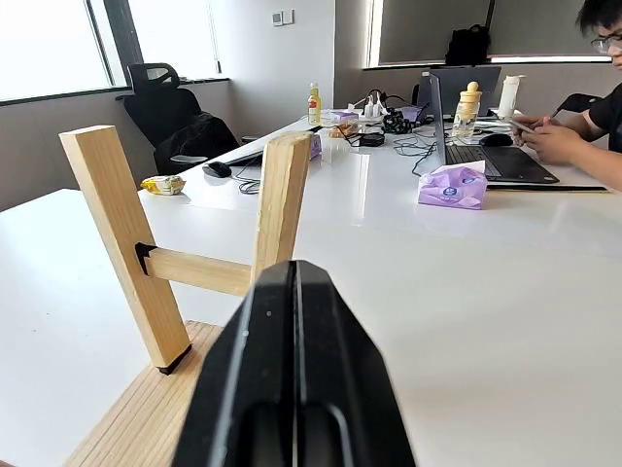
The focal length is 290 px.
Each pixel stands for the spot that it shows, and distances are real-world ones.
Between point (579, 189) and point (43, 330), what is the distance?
1.00 m

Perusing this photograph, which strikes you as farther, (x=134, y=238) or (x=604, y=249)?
(x=604, y=249)

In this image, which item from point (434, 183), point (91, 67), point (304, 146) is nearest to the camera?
point (304, 146)

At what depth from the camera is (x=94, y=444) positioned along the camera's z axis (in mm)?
232

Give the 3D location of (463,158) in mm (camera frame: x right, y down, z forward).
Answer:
(476, -274, 866)

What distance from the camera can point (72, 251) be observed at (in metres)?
0.53

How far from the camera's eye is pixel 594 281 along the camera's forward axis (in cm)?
39.0

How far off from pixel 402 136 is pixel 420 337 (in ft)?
3.53

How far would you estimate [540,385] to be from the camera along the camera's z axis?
27.0cm

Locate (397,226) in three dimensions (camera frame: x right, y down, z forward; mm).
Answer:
(182, -48, 557)

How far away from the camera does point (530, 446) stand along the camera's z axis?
0.751 feet

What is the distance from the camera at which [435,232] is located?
530mm

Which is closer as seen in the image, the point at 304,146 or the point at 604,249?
the point at 304,146

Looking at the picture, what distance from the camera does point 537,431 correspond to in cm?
23.7

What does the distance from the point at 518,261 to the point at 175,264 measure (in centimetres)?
47.1

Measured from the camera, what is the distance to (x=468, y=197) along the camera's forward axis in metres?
0.59

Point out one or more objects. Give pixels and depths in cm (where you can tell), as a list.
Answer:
- bright window (52, 45)
- black chair (155, 82): 157.7 cm
- white table (506, 293)

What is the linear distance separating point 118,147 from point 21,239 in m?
0.55
